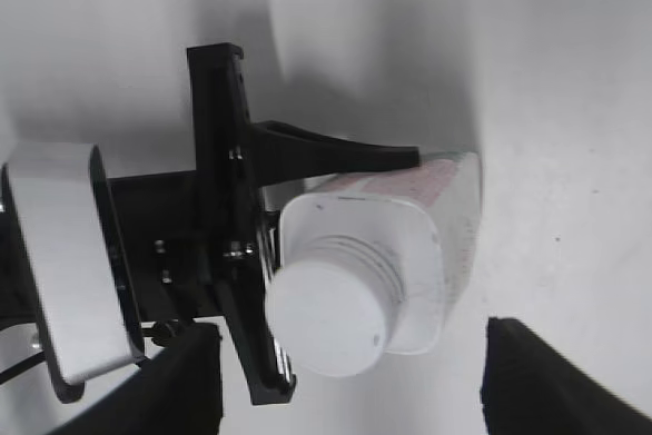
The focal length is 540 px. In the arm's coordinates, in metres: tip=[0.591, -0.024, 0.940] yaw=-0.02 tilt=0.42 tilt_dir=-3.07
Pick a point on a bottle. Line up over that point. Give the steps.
Bottle: at (372, 278)
Going straight down, the gripper lands at: (415, 267)
Gap right in the image ≈ -0.007 m
Gap up in the image ≈ 0.003 m
Image right, in the arm's axes = (cos(yaw), sin(yaw)) = (cos(-0.02), sin(-0.02)) = (1.000, -0.020)
Image up, in the arm's axes = (-sin(yaw), cos(yaw)) = (0.020, 1.000)
Move = gap right × image right + gap up × image up = -0.007 × (1.000, -0.020) + 0.003 × (0.020, 1.000) = (-0.007, 0.003) m
New position = tip + move = (0.591, -0.024) + (-0.007, 0.003) = (0.584, -0.021) m
Distance to move = √((-0.007)² + 0.003²) = 0.008 m
Lined up already (within 0.02 m)? 0.008 < 0.02, so yes
